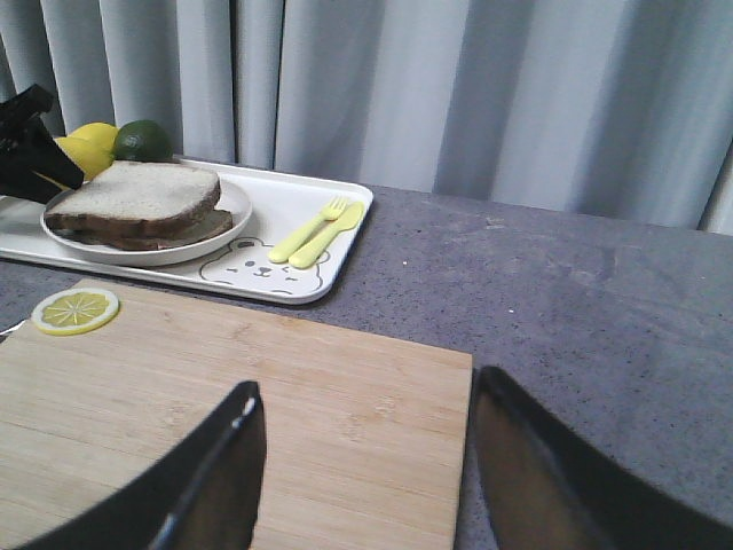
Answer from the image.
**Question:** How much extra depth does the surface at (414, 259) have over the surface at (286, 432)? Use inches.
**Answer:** 9.2

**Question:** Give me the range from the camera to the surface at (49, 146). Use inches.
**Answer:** 21.0

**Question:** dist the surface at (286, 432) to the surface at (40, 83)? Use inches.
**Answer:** 28.5

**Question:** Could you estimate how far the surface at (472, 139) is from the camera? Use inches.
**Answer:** 28.4

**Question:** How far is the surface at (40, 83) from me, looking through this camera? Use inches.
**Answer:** 32.1

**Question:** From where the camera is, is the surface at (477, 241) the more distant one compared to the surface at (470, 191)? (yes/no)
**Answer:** no

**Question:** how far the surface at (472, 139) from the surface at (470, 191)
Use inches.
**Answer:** 2.9

